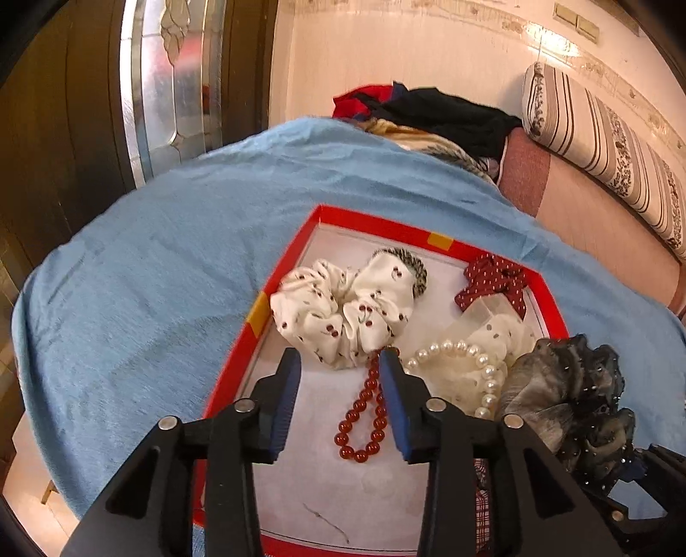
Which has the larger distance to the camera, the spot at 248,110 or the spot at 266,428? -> The spot at 248,110.
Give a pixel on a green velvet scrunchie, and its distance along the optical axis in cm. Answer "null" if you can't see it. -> null
